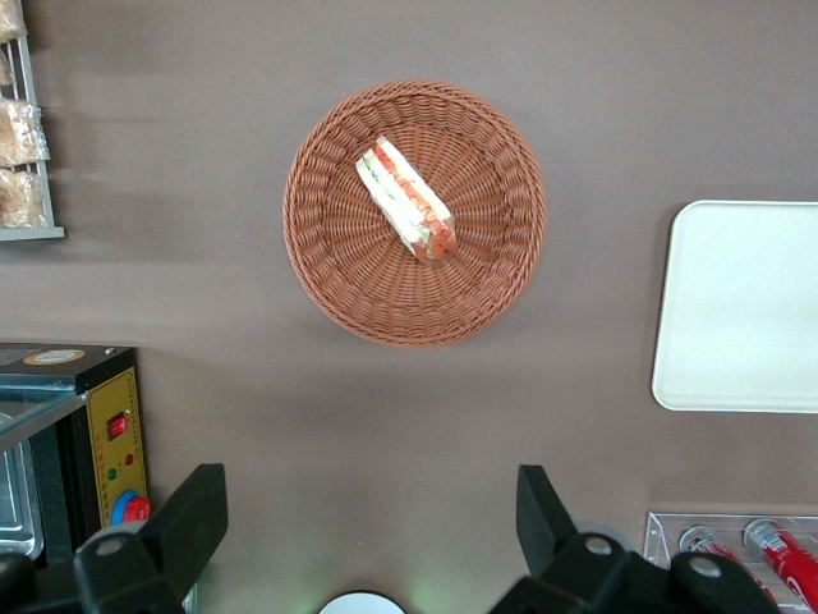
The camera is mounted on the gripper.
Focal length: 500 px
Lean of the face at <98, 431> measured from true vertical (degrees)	0
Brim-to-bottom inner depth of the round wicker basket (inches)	2.0
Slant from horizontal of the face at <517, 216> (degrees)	58
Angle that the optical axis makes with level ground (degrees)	79
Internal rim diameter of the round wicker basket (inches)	10.8
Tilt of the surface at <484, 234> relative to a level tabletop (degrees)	6
